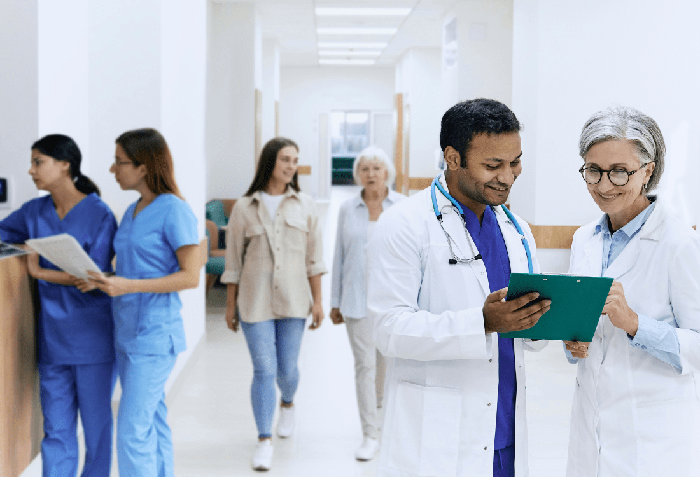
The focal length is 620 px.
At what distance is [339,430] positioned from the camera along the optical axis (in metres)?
3.62

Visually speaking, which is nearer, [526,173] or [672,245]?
[672,245]

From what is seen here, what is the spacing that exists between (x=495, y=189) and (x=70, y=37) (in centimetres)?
265

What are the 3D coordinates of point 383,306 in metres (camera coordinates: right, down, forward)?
(0.08, 0.17, 1.52)

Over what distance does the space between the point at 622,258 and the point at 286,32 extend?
9916mm

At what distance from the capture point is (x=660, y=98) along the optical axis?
16.2 feet

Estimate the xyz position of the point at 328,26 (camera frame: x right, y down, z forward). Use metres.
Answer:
(-0.36, -3.50, 10.22)

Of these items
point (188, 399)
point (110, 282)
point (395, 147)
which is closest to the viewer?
point (110, 282)

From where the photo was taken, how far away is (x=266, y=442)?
3.17 meters

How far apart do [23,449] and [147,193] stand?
1.12 metres

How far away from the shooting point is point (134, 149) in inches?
96.5

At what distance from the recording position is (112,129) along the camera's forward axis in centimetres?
348

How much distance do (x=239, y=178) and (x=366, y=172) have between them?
17.7ft

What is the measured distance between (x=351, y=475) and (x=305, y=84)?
13.8 metres

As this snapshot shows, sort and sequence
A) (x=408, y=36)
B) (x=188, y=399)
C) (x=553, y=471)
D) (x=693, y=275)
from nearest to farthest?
(x=693, y=275) → (x=553, y=471) → (x=188, y=399) → (x=408, y=36)

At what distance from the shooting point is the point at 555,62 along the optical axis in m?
4.92

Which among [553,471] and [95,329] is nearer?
[95,329]

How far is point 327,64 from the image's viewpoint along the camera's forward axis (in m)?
15.5

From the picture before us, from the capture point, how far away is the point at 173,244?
8.08ft

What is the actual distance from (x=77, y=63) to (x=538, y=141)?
342cm

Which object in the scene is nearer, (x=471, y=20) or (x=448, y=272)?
(x=448, y=272)

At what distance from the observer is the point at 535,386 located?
436cm

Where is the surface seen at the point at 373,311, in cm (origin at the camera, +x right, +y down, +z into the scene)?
(6, 18, 154)
